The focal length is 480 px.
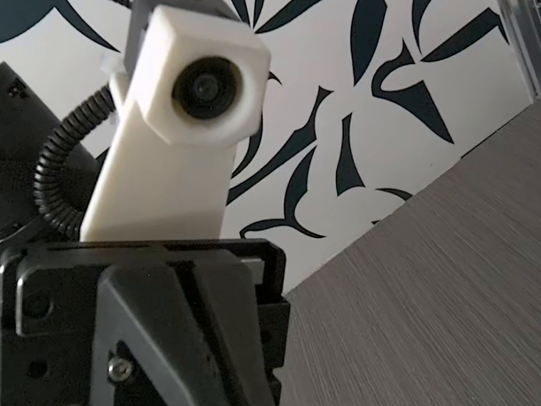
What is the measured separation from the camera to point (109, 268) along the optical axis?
14.3cm

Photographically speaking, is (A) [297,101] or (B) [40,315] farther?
(A) [297,101]

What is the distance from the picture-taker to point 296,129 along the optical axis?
2.161ft

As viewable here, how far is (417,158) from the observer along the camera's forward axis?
718mm

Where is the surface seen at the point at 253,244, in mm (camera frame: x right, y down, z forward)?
(-7, 16, 193)

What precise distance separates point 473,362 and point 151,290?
40.0cm

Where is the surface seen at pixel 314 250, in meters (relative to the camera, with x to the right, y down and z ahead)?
(0.068, 0.069, 0.747)

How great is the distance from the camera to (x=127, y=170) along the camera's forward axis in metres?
0.153

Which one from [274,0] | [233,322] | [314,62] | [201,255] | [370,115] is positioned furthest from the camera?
[370,115]

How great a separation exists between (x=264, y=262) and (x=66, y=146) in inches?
3.48

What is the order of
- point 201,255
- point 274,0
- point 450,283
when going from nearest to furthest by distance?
point 201,255 < point 450,283 < point 274,0

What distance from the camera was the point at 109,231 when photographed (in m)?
0.164

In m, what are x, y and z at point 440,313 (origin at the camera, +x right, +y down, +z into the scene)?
(0.179, 0.110, 0.508)

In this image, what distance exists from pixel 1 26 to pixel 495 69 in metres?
0.645

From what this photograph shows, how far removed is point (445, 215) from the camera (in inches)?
23.58

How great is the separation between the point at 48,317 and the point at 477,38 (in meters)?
0.672

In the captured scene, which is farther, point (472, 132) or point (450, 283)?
point (472, 132)

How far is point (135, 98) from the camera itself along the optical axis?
141mm

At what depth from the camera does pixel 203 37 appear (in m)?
0.126

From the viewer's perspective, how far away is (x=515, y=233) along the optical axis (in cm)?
52.1

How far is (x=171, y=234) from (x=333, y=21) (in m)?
0.503

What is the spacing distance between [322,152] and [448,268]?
0.765 feet

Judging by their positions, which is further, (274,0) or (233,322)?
(274,0)
